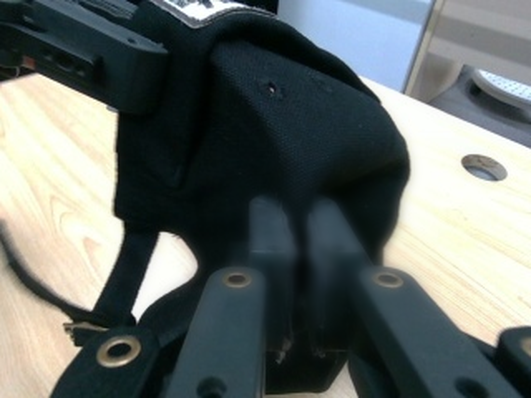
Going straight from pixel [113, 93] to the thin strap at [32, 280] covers 24 centimetres.
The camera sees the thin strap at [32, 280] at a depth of 28 centimetres.
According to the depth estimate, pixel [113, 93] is 11 centimetres from the camera.
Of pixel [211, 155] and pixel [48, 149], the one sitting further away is pixel [48, 149].
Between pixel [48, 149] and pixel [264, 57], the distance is 37 centimetres.
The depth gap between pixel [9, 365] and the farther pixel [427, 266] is 8 centimetres.
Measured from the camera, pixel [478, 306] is 29 centimetres away.
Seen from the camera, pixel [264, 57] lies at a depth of 12 centimetres.
